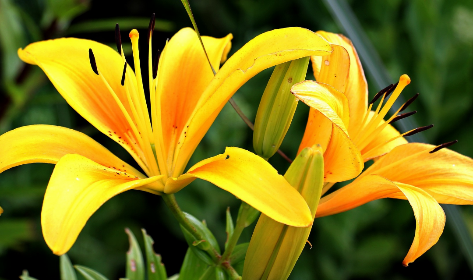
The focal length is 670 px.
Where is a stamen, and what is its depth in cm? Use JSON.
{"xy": [151, 27], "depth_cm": 36.3}
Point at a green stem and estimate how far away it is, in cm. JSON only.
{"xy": [185, 221], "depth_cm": 35.2}
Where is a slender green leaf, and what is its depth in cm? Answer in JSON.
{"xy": [201, 244], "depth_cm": 35.8}
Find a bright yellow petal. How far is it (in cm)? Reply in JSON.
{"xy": [242, 72], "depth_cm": 31.7}
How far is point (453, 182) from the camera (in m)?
0.353
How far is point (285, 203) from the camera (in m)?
0.295
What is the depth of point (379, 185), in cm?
33.1
